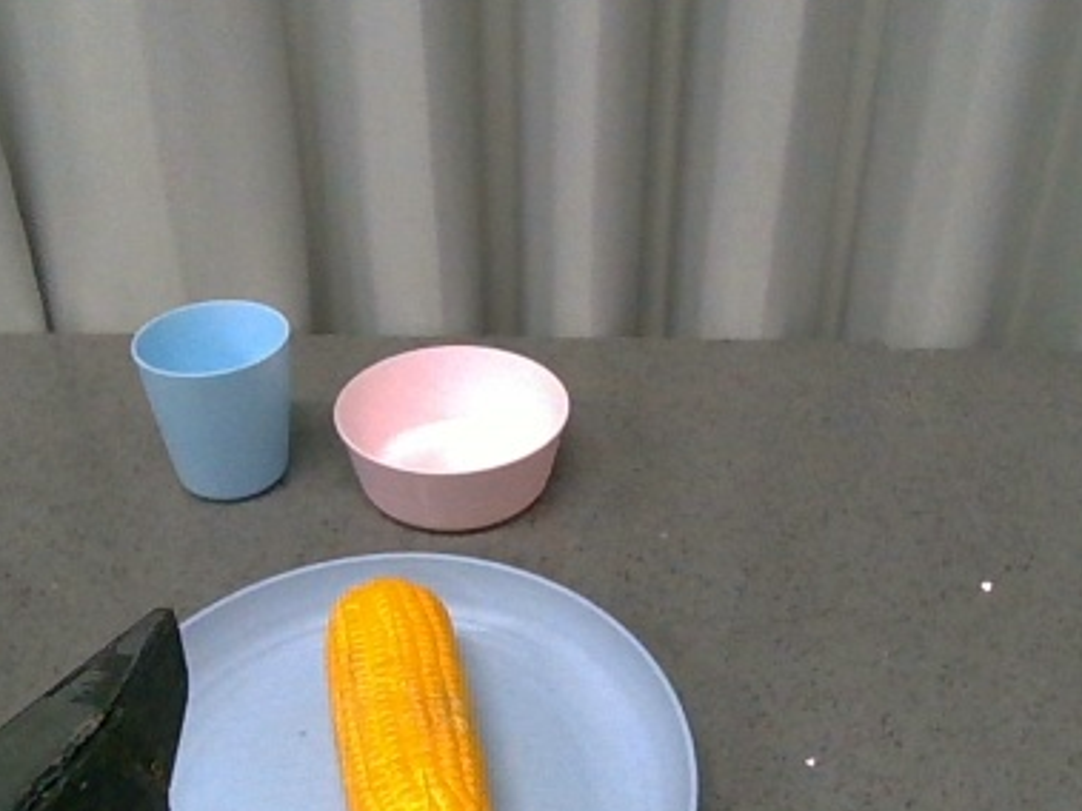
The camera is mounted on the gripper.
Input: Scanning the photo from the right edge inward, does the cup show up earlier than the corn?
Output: no
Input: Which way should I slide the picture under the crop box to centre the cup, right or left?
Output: right
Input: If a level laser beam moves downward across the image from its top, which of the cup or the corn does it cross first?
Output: the cup
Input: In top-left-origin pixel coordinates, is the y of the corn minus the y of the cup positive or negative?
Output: positive
